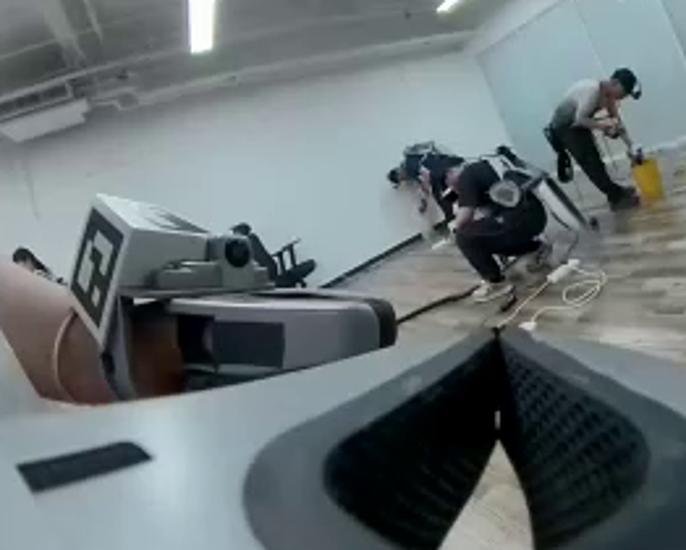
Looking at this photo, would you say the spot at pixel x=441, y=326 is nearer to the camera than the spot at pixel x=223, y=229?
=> yes
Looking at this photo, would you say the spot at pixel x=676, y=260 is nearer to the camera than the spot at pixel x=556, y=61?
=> yes
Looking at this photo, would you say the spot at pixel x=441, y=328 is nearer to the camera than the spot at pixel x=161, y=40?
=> yes
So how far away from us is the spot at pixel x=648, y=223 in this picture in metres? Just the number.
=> 2.07
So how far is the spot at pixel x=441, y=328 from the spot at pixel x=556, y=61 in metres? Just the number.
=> 4.03
